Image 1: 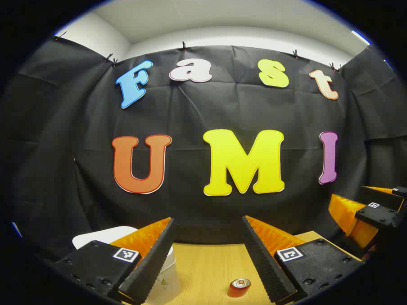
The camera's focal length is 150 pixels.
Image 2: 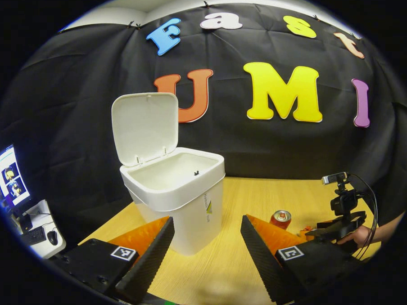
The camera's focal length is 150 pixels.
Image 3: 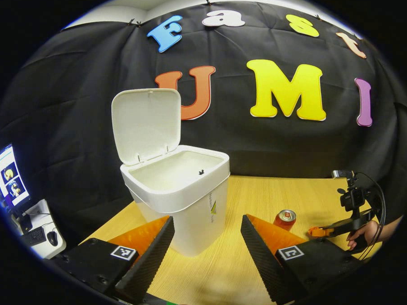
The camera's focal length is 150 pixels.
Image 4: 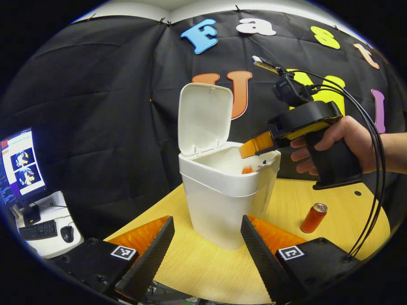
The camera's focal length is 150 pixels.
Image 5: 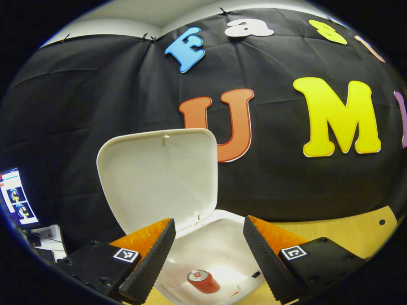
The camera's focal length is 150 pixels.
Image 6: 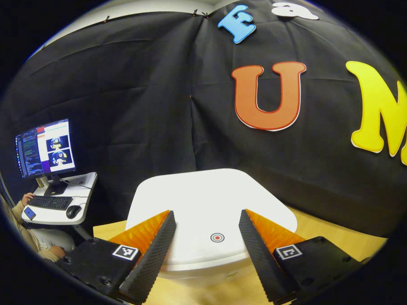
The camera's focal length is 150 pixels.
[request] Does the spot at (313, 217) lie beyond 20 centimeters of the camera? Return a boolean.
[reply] True
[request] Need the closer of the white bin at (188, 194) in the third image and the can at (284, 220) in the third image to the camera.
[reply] white bin
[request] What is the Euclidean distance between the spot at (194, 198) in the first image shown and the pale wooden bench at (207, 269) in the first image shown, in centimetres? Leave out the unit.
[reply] 34.5
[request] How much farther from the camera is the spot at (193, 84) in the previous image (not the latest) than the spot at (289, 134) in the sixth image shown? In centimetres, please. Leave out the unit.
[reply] 15.2
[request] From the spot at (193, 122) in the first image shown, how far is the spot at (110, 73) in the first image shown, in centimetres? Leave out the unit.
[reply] 76.3
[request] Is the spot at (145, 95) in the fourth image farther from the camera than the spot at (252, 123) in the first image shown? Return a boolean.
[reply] True
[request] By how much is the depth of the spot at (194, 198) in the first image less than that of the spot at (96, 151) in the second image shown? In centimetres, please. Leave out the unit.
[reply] 10.6
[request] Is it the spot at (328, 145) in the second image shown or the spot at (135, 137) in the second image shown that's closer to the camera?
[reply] spot at (135, 137) in the second image shown
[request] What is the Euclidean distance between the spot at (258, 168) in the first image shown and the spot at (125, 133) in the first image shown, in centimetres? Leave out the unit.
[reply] 62.2
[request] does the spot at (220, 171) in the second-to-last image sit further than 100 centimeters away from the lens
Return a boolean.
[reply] False
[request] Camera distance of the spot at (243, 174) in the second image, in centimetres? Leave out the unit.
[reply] 69.9
